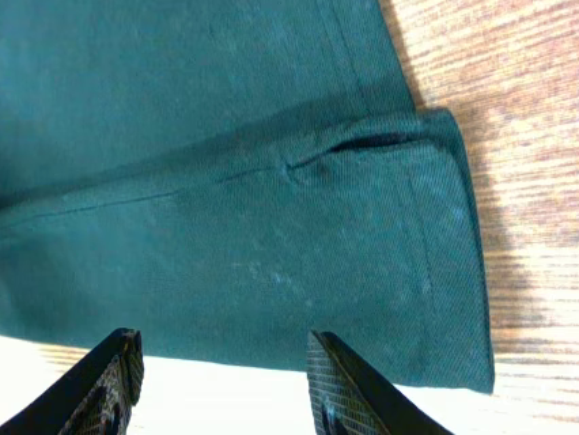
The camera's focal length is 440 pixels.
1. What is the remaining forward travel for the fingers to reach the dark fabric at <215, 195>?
10.9 centimeters.
